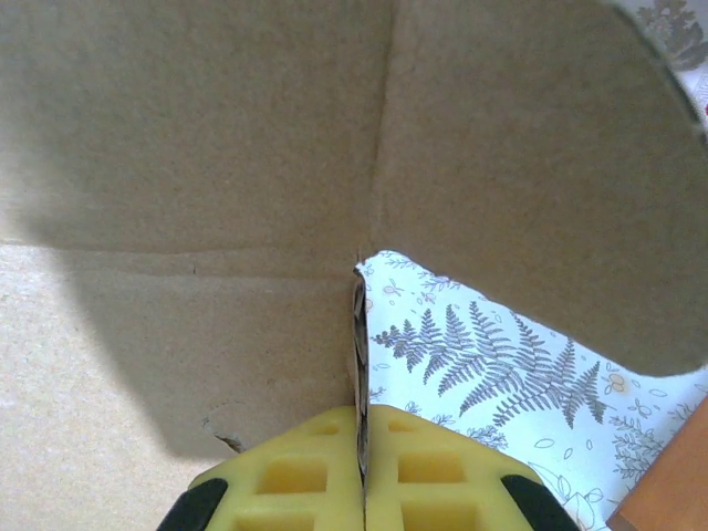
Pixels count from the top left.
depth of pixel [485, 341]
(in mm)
Approximately 315 millimetres

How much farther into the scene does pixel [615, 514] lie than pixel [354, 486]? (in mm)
Approximately 157 millimetres

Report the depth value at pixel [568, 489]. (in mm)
Approximately 237 millimetres

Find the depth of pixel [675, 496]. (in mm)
Approximately 219 millimetres

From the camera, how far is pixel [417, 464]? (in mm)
Approximately 71 millimetres

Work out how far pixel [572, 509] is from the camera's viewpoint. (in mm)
Approximately 230 millimetres

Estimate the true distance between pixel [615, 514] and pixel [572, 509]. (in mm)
Approximately 20 millimetres

